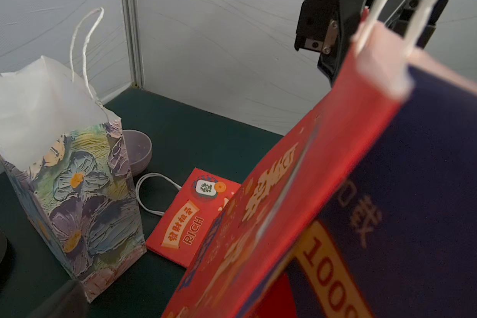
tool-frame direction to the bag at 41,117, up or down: Down.
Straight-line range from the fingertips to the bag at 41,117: 0.402 m.
